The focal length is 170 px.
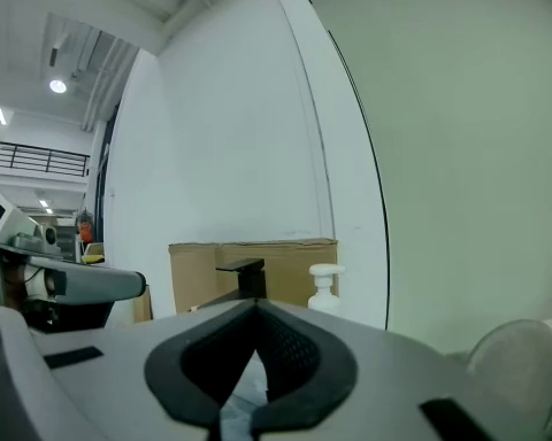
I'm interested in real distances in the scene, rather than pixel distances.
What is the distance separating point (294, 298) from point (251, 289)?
100mm

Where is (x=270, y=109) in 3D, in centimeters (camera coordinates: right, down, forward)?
(-1.0, -31.3, 44.1)

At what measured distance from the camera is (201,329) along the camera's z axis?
0.066m

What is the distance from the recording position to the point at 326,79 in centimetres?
33.4

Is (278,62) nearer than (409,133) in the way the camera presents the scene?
No

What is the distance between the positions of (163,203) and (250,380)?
755 mm

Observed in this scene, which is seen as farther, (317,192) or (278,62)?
(278,62)

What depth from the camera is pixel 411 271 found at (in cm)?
29.5

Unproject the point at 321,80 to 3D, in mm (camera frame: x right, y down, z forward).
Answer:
(113, -326, 340)

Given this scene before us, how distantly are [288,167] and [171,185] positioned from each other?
1.802 ft

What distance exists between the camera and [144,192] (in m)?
0.838

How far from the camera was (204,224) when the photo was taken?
21.82 inches

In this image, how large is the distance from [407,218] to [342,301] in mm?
206

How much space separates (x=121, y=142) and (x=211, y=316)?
2089 millimetres

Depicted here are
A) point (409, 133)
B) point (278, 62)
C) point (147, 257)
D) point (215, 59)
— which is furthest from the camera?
point (147, 257)

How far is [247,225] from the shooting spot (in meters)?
0.465

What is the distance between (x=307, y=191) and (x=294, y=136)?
0.146 metres

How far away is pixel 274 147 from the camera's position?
43.2 cm

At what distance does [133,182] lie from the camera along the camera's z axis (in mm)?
955

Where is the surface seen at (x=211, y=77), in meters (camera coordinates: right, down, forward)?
(-0.267, -0.618, 0.587)

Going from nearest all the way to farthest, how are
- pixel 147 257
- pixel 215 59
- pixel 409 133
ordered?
pixel 409 133 → pixel 215 59 → pixel 147 257

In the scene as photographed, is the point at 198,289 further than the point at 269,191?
Yes

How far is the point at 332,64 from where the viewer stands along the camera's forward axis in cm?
32.2
